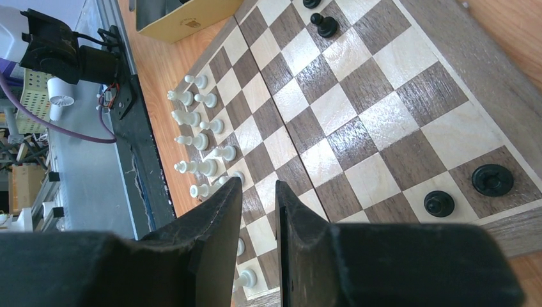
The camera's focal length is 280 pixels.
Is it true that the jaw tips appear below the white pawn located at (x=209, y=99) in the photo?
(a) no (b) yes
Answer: (b)
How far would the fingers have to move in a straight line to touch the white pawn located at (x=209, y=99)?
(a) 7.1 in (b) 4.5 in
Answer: (a)
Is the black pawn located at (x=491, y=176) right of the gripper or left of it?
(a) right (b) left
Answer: (a)
